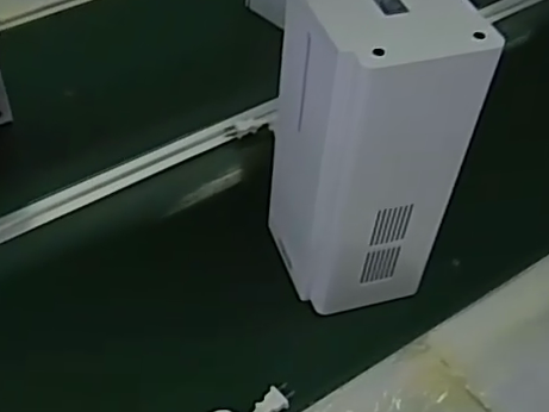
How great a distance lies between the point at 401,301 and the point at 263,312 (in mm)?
172

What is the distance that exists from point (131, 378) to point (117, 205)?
0.236m

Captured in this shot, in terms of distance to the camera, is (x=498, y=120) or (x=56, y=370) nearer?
(x=56, y=370)

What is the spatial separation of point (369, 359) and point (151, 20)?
1.987ft

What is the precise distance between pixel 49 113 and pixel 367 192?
1.841 ft

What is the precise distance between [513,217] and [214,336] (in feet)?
1.939

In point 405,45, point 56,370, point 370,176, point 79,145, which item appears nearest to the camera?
point 405,45

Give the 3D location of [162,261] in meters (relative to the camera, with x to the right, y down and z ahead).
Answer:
(-0.151, 0.074, 0.948)

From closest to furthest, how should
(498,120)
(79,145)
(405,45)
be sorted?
(405,45) → (79,145) → (498,120)

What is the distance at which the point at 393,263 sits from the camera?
81.4 centimetres

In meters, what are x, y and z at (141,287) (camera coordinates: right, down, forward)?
(-0.180, 0.110, 0.950)

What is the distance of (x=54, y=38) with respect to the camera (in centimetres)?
109.8

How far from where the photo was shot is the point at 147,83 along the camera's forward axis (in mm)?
1061

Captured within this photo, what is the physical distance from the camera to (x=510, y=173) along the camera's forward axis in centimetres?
124.3

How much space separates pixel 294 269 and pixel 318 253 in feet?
0.270

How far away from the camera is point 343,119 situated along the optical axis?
2.131 ft

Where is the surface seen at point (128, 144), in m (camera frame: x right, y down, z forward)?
(-0.212, -0.088, 1.029)

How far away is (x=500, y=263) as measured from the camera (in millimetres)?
1236

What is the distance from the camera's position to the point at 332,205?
0.729 metres

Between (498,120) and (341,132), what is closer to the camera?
(341,132)

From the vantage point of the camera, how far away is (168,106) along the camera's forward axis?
1.044 m

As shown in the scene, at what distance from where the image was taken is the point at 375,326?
34.18 inches

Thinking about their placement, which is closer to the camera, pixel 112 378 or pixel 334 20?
pixel 334 20
